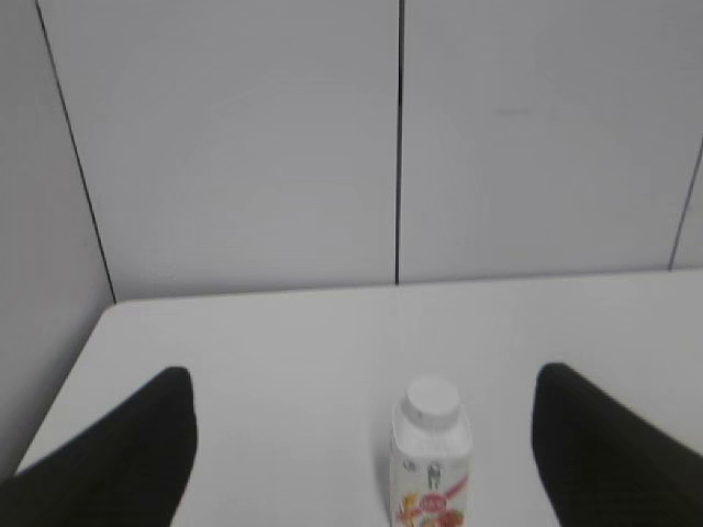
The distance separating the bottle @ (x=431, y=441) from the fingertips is 9.8 in.
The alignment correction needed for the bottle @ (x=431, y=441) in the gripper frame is 1.8 in right and 6.5 in down.
